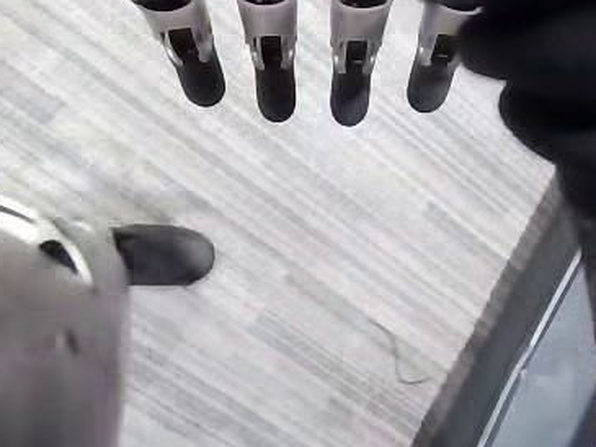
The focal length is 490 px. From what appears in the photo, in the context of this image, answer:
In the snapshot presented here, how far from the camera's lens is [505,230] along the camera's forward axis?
2.131 feet

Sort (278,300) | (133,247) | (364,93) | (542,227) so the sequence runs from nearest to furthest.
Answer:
(364,93), (133,247), (278,300), (542,227)

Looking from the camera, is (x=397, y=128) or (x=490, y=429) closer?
(x=490, y=429)

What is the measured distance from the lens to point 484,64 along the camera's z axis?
0.07 metres

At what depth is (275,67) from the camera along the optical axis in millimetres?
162

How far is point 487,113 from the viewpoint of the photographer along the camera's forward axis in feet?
2.16

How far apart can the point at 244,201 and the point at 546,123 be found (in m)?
0.52

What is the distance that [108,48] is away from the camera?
1.832ft

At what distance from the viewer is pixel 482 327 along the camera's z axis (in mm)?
631

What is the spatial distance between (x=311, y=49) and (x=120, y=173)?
0.27 m

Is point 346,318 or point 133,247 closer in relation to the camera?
point 133,247

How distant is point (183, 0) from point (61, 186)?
0.47m

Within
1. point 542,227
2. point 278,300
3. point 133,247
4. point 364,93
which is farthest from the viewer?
point 542,227

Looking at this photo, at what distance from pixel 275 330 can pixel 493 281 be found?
29.7 cm

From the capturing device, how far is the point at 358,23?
0.14 m

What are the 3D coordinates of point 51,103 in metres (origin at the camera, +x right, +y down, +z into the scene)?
(-0.256, -0.125, 0.541)

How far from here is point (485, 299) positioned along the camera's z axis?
634 millimetres

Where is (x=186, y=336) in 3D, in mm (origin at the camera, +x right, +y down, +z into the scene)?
(-120, 125, 551)

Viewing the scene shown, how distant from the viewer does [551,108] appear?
0.07 m

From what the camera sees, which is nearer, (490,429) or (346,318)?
(490,429)

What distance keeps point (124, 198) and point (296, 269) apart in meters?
0.20

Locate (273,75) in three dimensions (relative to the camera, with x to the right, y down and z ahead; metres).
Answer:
(-0.008, -0.049, 0.165)

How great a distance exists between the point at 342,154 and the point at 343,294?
172mm
